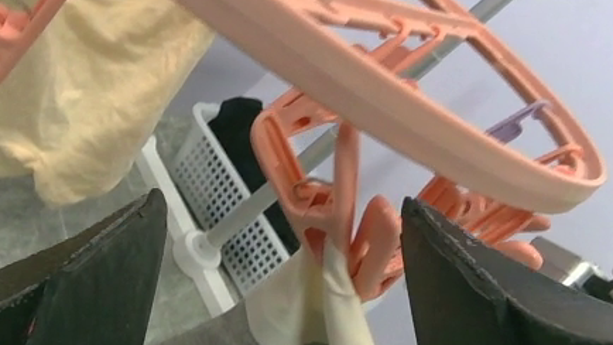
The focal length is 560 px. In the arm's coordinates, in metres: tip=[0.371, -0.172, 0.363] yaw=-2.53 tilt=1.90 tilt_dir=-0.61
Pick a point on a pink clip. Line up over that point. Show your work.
Pink clip: at (2, 30)
Where the gripper would land: (281, 206)
Error right in the image ~ -0.084 m
Error up in the image ~ 0.014 m
Image right, in the arm's axes = (cos(yaw), sin(yaw)) = (cos(-2.53), sin(-2.53)) = (-0.819, -0.574)
Image up, in the arm's axes = (-sin(yaw), cos(yaw)) = (0.574, -0.819)
Move = error right * image right + error up * image up = -0.084 * (-0.819, -0.574) + 0.014 * (0.574, -0.819) = (0.077, 0.037) m
New position = tip + move = (0.371, -0.172) + (0.077, 0.037) = (0.448, -0.135) m
Distance to move = sqrt(0.077**2 + 0.037**2) = 0.085 m
Lined up before moving (within 0.02 m)? 0.085 >= 0.02, so no
